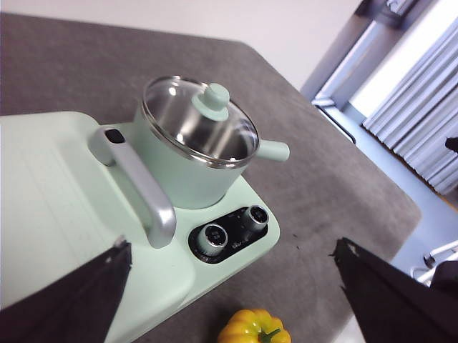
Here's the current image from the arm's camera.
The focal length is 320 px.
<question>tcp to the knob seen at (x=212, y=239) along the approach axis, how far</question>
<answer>Still 22.2 cm.</answer>
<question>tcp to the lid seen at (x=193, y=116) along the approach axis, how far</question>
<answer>Still 28.0 cm.</answer>
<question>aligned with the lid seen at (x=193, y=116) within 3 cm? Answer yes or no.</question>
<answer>No.</answer>
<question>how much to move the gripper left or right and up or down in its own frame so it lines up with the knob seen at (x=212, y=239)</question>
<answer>Move 2.7 cm to the left and 13.5 cm down.</answer>
